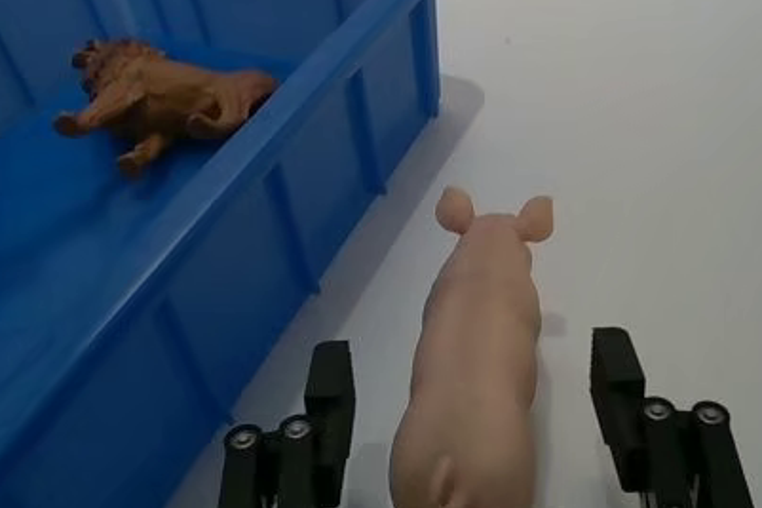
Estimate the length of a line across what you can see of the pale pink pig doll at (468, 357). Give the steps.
Real span ≈ 2.7 cm
Endpoints: (415, 354), (538, 361)
Span in the image = √((538 - 415)² + (361 - 354)²) = 123 px
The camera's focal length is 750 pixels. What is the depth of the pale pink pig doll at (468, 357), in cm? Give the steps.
Depth = focal length · real span / span in the image = 750 · 2.7 / 123 = 16.5 cm
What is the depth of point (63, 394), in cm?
13.4
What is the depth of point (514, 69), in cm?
32.7
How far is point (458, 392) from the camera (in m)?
0.150
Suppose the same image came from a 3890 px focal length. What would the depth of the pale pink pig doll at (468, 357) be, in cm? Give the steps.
Depth = focal length · real span / span in the image = 3890 · 2.7 / 123 = 85.4 cm
